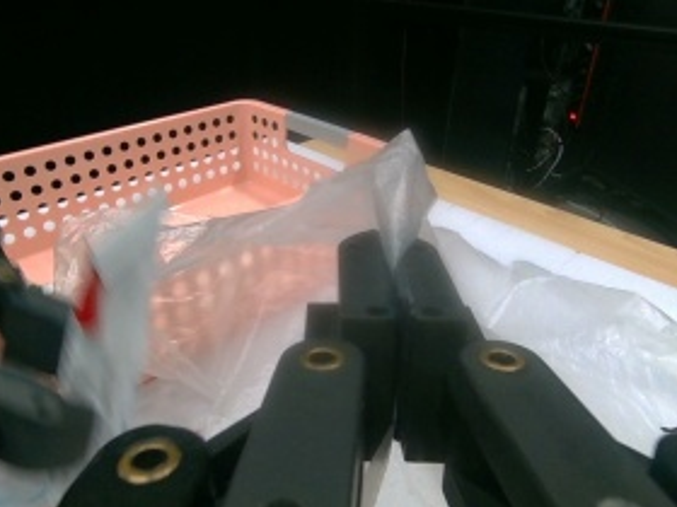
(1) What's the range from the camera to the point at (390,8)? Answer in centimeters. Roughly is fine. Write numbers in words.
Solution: One hundred thirty-two centimetres
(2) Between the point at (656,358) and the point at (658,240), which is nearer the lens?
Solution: The point at (656,358)
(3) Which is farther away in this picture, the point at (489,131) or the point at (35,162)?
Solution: The point at (489,131)
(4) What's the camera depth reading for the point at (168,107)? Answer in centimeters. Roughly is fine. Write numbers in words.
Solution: One hundred twenty-six centimetres
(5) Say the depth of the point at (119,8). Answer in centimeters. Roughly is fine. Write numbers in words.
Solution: One hundred eight centimetres
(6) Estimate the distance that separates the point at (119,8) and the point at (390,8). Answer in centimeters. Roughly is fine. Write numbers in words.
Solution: Sixty-four centimetres
